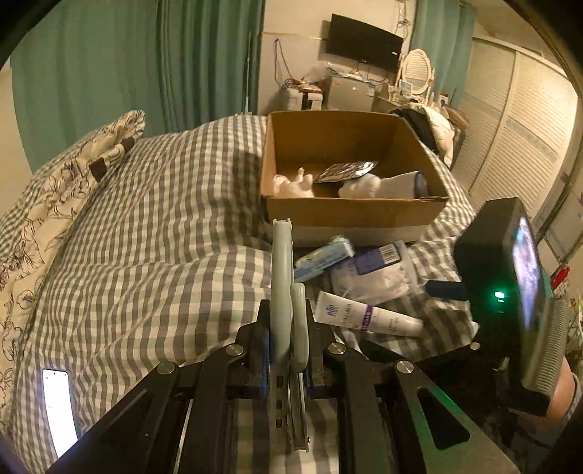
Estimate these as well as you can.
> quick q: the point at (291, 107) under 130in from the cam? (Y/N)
Y
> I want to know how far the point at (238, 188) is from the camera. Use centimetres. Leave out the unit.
30.2
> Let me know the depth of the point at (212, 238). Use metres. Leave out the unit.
0.254
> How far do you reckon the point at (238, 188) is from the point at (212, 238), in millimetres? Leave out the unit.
88
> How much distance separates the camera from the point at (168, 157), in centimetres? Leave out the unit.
34.8
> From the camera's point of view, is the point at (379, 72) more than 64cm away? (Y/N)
Y
